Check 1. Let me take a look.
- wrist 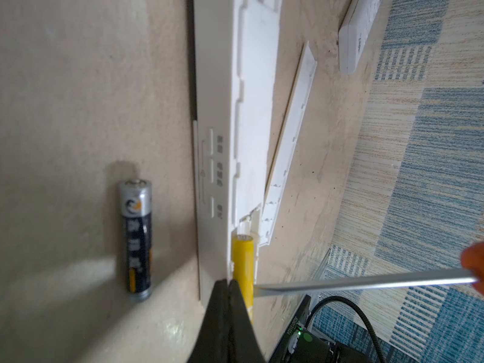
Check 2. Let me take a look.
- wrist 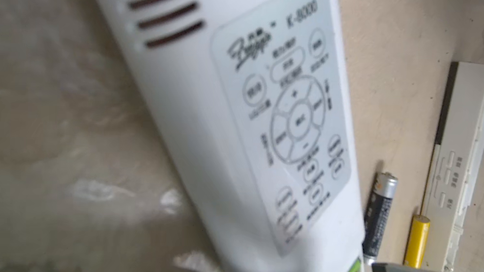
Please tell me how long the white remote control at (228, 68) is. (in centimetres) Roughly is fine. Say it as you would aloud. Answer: Six centimetres.
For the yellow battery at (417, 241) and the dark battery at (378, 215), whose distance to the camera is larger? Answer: The yellow battery.
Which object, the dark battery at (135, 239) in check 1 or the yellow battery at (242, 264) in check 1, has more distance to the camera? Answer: The yellow battery.
